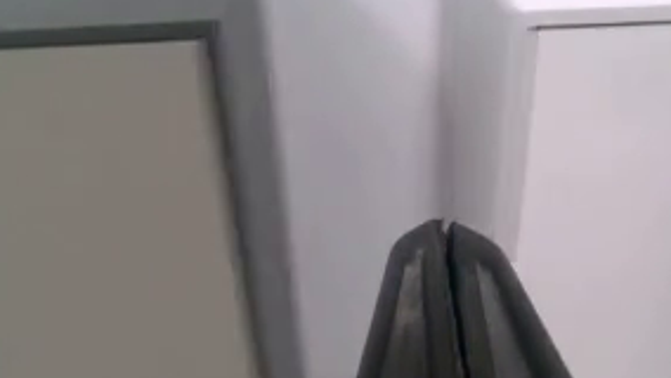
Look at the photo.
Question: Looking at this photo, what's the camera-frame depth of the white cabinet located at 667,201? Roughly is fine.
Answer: 0.55m

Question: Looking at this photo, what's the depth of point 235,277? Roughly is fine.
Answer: 0.58m

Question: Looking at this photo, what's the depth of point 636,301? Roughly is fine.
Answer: 0.60m

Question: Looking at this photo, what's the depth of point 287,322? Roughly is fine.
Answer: 0.83m

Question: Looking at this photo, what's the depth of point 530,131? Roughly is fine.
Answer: 0.52m

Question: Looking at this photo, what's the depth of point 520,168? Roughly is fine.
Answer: 0.54m

